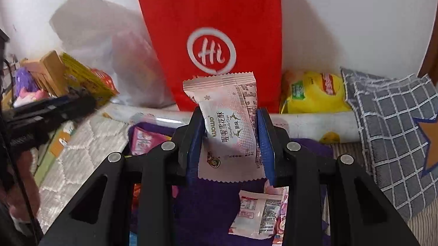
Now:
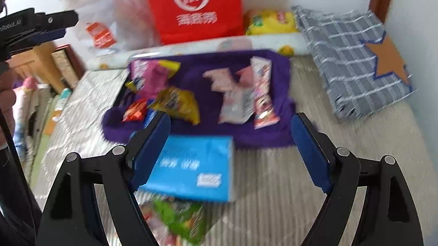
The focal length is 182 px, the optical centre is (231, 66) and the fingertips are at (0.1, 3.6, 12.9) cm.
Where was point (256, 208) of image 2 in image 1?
out of view
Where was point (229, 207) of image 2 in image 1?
out of view
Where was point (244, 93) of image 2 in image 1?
[266, 205]
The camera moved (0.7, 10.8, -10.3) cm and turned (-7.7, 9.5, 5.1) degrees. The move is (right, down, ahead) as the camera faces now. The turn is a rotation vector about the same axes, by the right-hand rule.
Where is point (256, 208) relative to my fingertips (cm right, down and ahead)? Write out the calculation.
In image 1: out of view, so can't triangulate
Depth by eye ≈ 19.0 cm
Right of the camera ≈ 3.5 cm
Down from the camera ≈ 19.4 cm
Offset = (right, down, depth) - fingertips = (3.5, 19.4, 19.0) - (0.1, 3.6, 12.9) = (3.4, 15.8, 6.1) cm
Between the fingers? no
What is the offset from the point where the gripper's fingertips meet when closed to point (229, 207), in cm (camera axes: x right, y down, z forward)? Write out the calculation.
In image 1: out of view, so can't triangulate
Depth by eye ≈ 19.3 cm
Right of the camera ≈ -0.3 cm
Down from the camera ≈ 19.3 cm
Offset = (right, down, depth) - fingertips = (-0.3, 19.3, 19.3) - (0.1, 3.6, 12.9) = (-0.4, 15.7, 6.4) cm
Between the fingers? no
